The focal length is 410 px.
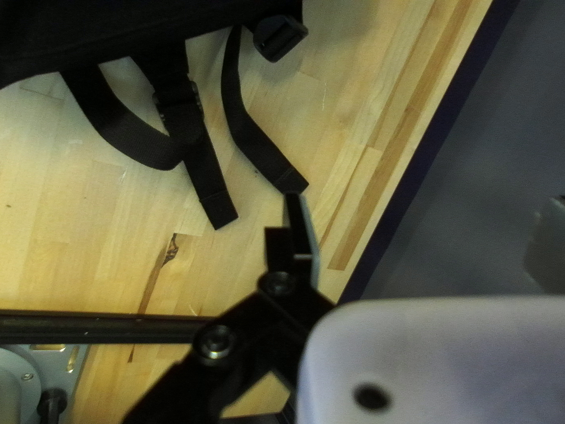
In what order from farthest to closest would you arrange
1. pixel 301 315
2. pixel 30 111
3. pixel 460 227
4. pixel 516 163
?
pixel 460 227
pixel 516 163
pixel 30 111
pixel 301 315

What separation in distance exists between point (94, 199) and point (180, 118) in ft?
0.330

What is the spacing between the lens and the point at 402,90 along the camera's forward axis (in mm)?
425

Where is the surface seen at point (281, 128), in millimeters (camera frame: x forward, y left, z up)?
(377, 2, 76)

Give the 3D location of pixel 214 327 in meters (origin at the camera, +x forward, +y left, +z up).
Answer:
(0.097, 0.016, -0.027)

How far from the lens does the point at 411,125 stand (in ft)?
1.479

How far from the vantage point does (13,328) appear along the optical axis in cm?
33.0

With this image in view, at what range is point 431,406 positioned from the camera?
0.211ft

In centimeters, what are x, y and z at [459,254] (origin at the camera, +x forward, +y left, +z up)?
(58.1, -24.0, -5.8)

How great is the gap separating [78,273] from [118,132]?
0.152 meters

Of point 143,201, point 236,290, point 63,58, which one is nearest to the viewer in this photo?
point 63,58

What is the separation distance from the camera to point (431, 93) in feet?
1.460

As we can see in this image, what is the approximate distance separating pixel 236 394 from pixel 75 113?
0.865ft

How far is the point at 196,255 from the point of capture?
0.395 m

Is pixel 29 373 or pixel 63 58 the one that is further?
pixel 29 373

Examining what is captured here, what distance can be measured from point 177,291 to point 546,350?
36.4 cm

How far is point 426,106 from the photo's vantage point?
0.450 metres

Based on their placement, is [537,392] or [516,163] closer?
[537,392]

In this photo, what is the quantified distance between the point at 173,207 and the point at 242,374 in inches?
10.99

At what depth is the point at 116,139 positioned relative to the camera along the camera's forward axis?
26.0cm

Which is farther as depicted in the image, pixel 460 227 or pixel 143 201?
pixel 460 227

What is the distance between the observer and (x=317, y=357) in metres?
0.074

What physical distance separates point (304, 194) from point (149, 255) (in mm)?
163
